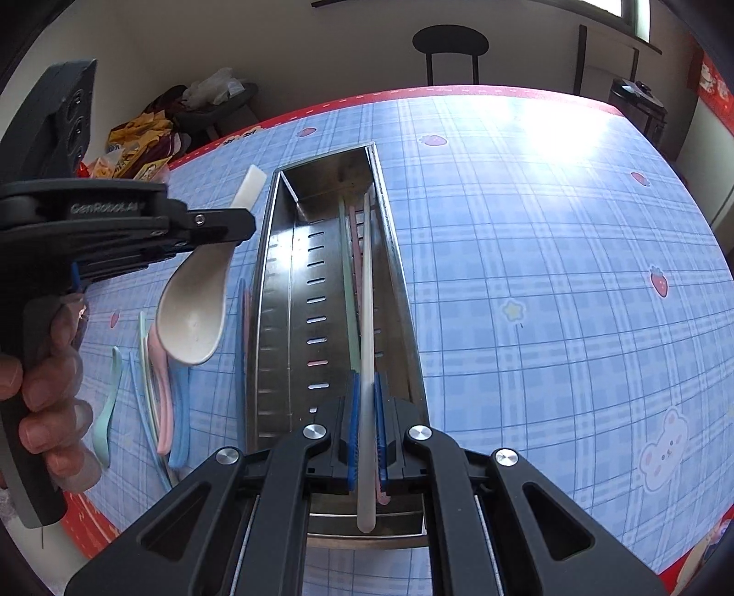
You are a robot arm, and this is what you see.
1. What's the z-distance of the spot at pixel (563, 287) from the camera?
6.6 inches
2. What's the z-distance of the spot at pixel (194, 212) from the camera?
4.3 inches
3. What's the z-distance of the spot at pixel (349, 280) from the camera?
8.1 inches
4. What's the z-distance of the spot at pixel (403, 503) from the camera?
5.1 inches
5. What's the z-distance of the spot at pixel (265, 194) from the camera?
11.2 inches
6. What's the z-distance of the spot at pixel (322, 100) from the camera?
36.3 inches
